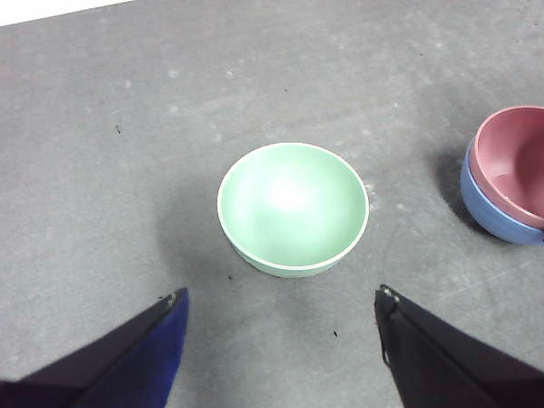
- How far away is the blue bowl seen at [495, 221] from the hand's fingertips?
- Roughly 354 millimeters.
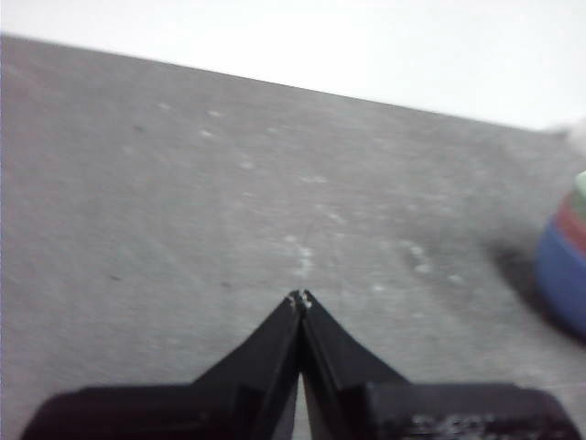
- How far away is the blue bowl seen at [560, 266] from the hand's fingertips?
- Roughly 305 millimeters.
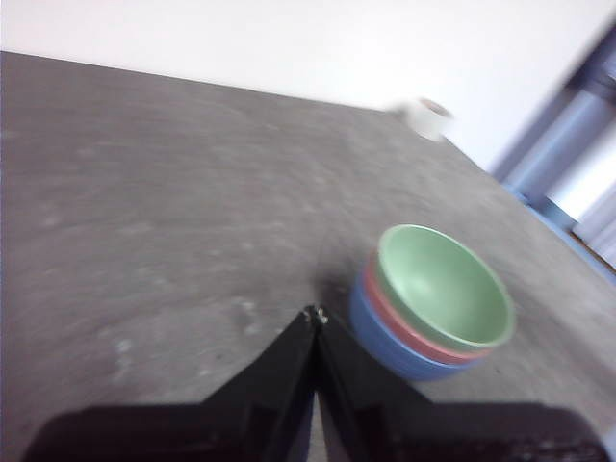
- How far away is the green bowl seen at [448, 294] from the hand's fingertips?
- Roughly 407 millimeters.
